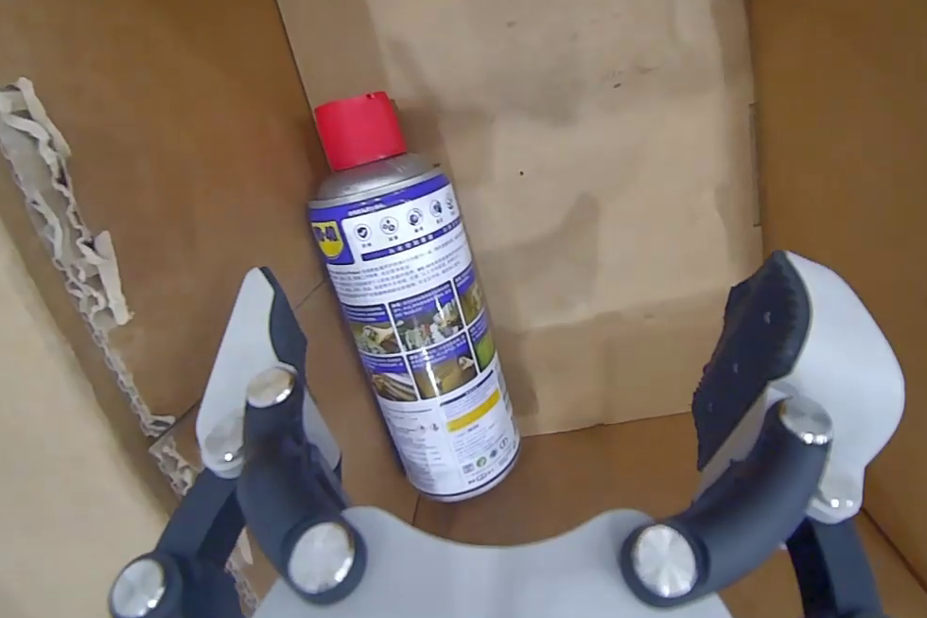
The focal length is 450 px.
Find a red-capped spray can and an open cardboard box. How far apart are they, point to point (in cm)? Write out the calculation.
Red-capped spray can: at (414, 314), depth ≈ 19.1 cm
Open cardboard box: at (916, 48), depth ≈ 12.4 cm
Difference across the image ≈ 18.3 cm
Depth difference = 19.1 − 12.4 = 6.7 cm
Distance = √(difference across the image² + depth difference²) = √(18.3² + 6.7²) = 19.5 cm
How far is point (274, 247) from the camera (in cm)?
17.0
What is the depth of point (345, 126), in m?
0.18
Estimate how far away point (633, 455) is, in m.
0.26
